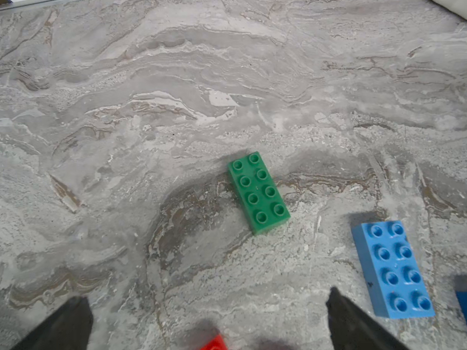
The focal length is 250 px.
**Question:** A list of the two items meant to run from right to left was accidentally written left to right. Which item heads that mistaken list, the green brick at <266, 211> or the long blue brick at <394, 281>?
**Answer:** the green brick

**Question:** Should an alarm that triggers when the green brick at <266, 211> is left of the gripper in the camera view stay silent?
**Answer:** yes

